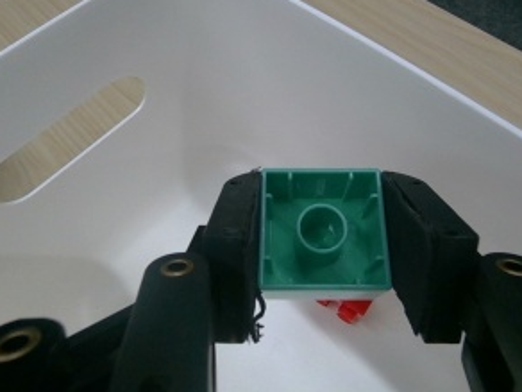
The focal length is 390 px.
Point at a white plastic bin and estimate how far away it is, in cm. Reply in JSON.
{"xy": [277, 92], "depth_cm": 19.1}
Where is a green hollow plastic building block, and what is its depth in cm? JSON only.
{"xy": [320, 272], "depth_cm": 9.7}
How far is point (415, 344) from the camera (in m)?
0.218
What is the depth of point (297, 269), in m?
0.097
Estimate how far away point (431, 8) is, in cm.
34.2
